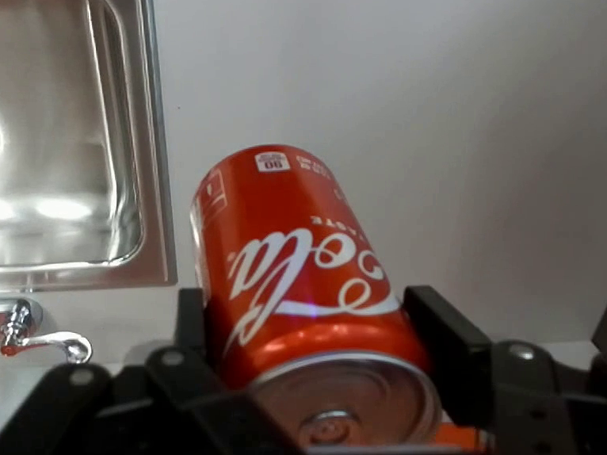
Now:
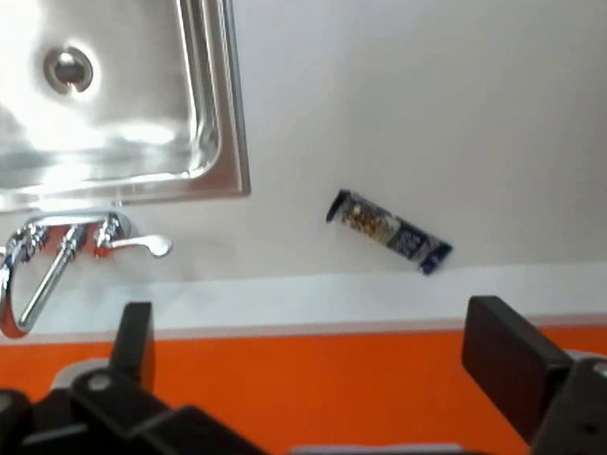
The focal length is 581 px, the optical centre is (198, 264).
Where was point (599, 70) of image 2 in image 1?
[530, 183]
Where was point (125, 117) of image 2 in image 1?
[35, 187]
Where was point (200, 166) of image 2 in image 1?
[120, 254]
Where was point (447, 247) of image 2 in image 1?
hidden
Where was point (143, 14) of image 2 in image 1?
[57, 81]
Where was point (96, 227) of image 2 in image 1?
[2, 319]
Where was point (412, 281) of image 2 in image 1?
hidden
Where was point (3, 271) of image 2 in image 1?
out of view
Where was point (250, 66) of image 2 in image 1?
[181, 160]
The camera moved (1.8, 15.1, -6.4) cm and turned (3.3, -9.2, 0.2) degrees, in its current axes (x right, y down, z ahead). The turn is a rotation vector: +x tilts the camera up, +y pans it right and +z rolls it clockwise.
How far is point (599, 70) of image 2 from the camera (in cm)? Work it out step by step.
Same point in image 1: (530, 183)
Lens distortion: small
With the camera's turn undone = (530, 183) rotated by (-3.3, 9.2, -0.2) degrees = (664, 208)
Shift in y = 208 - 70 = 138 px
Pixels from centre = 208 - 264 = -56 px
Depth = (focal length * move down - pixels from centre * move ahead) / shift = (581 * 15.1 - (-56) * (-6.4)) / 138 = (8773.1 - 358.4) / 138 = 8414.7 / 138 = 61.0 cm
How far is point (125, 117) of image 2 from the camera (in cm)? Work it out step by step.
Same point in image 1: (35, 187)
Lens distortion: small
With the camera's turn undone = (35, 187) rotated by (-3.3, 9.2, -0.2) degrees = (133, 223)
Shift in y = 223 - 117 = 106 px
Pixels from centre = 223 - 264 = -41 px
Depth = (focal length * move down - pixels from centre * move ahead) / shift = (581 * 15.1 - (-41) * (-6.4)) / 106 = (8773.1 - 262.4) / 106 = 8510.7 / 106 = 80.3 cm
